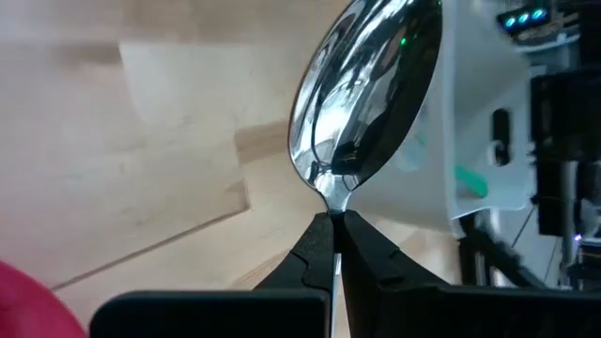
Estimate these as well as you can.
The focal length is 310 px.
From the camera, how far is the point at [179, 236], in inches? Roughly is fine. Use a full sentence.
In camera coordinates, the point at [179, 236] has a depth of 6 inches.

how far away is the point at [228, 70] from the shiny metal spoon at [366, 94]
Measure in inches. Roughly is fine. Use a full sentence.
The estimated distance from the point at [228, 70] to the shiny metal spoon at [366, 94] is 4 inches.

What's the z-distance of the point at [389, 244] from the camera, in inches? Roughly is fine. Tell me briefly.
The point at [389, 244] sits 3 inches from the camera.

Identify whichever of the point at [117, 282] and the point at [464, 23] lies farther from the camera. Use a full sentence.
Seen from the camera, of the point at [117, 282] and the point at [464, 23] the further one is the point at [464, 23].

